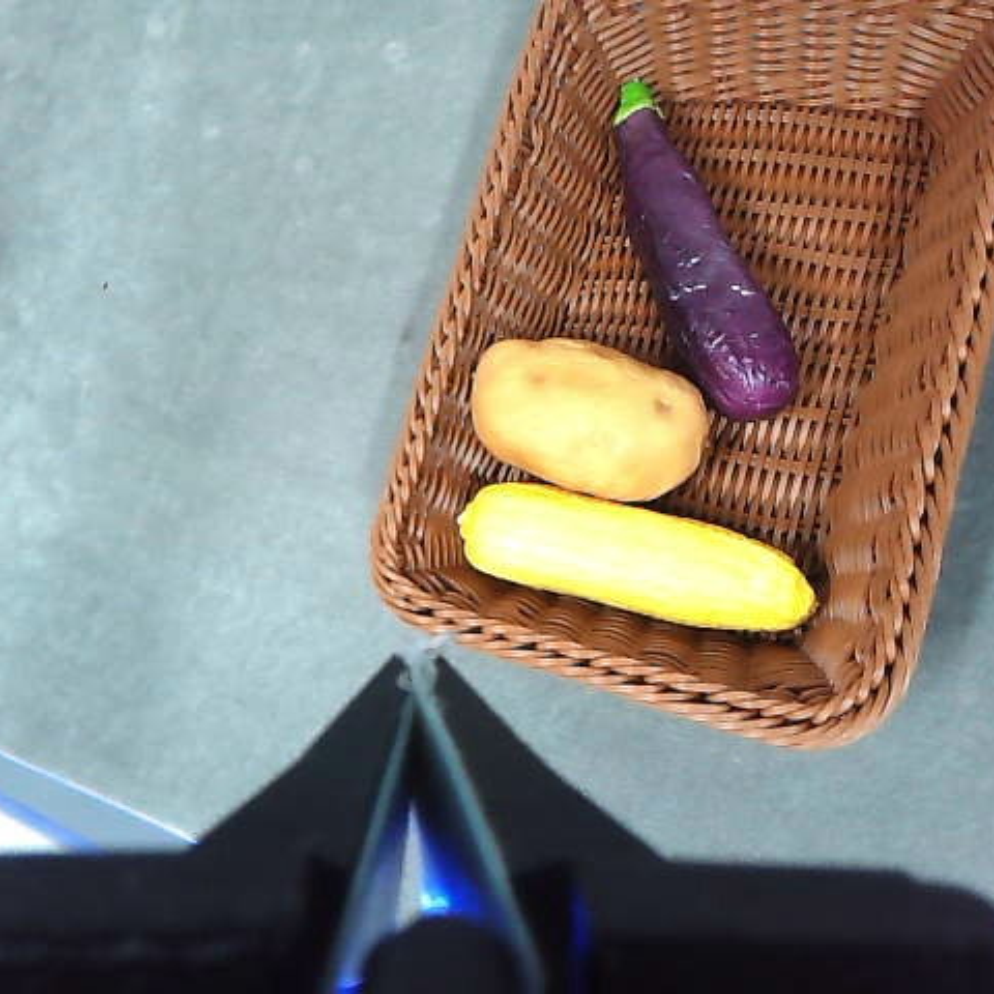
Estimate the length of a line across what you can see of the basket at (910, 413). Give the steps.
True size ~ 18.8 cm
Opposite edges: (456, 263), (980, 387)
Apparent size = sqrt((980 - 456)**2 + (387 - 263)**2) = 538 px
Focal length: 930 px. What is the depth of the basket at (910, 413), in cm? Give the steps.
Depth = focal length * true size / apparent size = 930 * 18.8 / 538 = 32.5 cm
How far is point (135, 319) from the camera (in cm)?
51.0
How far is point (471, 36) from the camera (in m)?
0.48
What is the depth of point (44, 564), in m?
0.49
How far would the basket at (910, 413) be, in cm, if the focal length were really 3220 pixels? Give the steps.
Depth = focal length * true size / apparent size = 3220 * 18.8 / 538 = 112.5 cm
